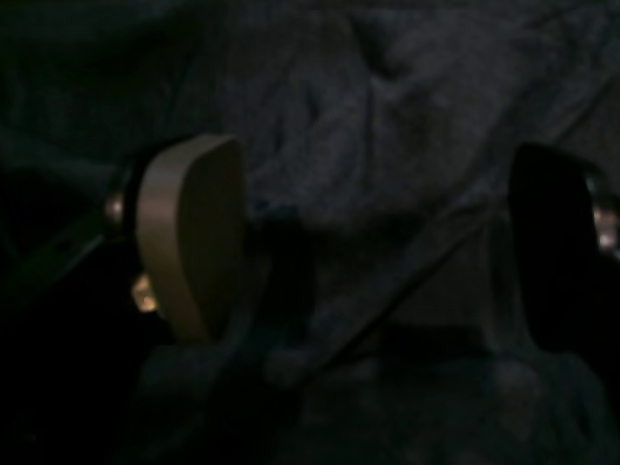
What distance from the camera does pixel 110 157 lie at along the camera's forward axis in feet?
0.647

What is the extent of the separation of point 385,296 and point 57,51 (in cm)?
15.9

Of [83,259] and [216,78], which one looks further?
[216,78]

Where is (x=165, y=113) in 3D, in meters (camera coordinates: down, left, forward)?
(-0.046, 0.055, 0.191)

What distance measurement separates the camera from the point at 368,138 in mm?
165

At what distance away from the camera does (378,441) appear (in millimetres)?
168

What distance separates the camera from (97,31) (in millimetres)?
192

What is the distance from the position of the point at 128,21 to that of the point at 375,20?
0.311ft

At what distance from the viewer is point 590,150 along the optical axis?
0.148m

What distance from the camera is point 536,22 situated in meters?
0.145

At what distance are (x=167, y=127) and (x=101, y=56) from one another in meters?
0.039

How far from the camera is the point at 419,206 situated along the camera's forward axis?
0.527ft

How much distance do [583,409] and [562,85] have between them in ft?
0.347

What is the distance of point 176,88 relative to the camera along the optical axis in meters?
0.189

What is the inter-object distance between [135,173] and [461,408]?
0.133 metres

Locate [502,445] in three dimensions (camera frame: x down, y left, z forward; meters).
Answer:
(0.072, -0.065, 0.156)

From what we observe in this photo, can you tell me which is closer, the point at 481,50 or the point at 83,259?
the point at 83,259

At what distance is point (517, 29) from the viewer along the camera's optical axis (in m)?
0.148

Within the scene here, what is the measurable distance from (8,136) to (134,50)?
0.061m

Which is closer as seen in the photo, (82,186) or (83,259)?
(83,259)

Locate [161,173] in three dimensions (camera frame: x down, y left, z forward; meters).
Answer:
(-0.009, 0.023, 0.078)
